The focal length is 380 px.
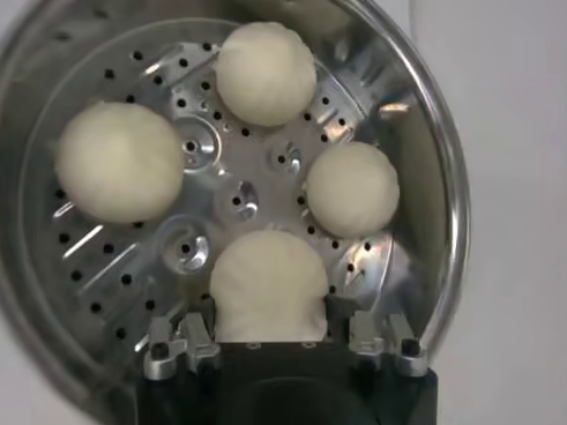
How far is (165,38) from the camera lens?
276 mm

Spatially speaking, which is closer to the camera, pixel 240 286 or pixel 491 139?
pixel 240 286

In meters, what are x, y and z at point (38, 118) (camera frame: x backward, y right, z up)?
(-0.226, -0.153, 0.059)

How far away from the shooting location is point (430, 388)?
14.9cm

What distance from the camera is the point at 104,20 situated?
23.8 cm

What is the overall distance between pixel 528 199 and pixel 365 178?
0.265 metres

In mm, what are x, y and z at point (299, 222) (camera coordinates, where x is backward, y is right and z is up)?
(-295, 12, -8)

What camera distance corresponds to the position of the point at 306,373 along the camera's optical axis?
0.495 feet

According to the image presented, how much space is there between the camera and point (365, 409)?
0.430 feet

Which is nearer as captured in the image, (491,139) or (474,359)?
(474,359)

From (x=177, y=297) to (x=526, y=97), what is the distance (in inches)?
17.77

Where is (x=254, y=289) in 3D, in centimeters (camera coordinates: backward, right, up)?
(-23.0, -1.8, -4.7)

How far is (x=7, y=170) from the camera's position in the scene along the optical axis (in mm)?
190

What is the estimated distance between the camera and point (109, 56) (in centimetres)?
25.5

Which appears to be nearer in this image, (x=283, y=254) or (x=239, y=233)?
(x=283, y=254)

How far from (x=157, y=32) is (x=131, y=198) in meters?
0.137

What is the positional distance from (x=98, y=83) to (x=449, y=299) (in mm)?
279

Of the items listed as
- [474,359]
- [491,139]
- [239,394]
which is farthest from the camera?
[491,139]

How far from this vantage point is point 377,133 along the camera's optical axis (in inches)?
12.73

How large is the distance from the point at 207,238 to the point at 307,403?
0.510 feet

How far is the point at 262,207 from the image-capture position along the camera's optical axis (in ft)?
0.938

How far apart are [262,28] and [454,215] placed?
18.8 centimetres

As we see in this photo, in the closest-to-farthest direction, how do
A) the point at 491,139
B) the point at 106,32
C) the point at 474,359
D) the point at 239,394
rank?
the point at 239,394 < the point at 106,32 < the point at 474,359 < the point at 491,139
